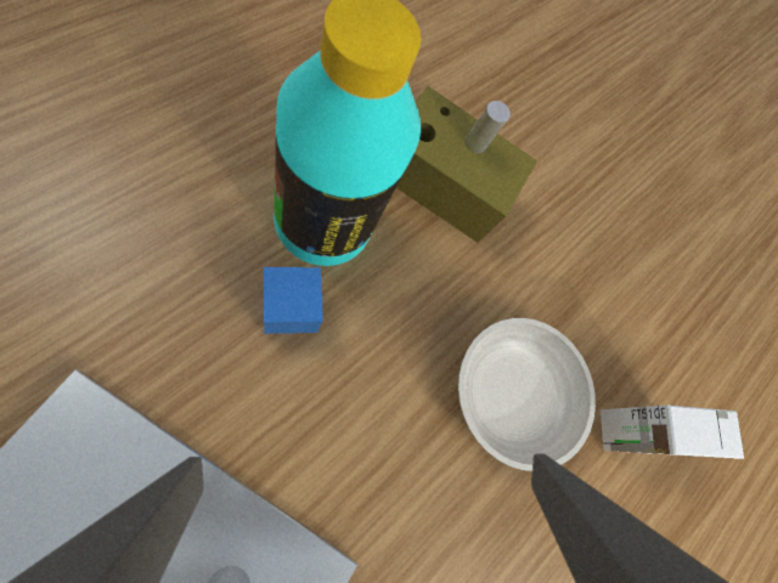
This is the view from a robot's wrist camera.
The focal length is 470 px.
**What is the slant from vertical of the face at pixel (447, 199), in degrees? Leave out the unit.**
0

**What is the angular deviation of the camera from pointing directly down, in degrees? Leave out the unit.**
22

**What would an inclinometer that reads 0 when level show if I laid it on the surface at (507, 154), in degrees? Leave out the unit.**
0

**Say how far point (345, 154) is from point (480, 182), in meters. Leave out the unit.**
0.11

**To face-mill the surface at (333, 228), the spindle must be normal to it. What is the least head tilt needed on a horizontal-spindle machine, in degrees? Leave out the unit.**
0

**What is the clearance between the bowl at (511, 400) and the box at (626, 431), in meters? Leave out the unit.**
0.02

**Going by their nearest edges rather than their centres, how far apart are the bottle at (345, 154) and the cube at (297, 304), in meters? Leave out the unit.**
0.01

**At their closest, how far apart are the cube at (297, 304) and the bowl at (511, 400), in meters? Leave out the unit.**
0.08

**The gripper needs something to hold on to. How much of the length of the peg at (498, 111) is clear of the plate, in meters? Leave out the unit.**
0.03

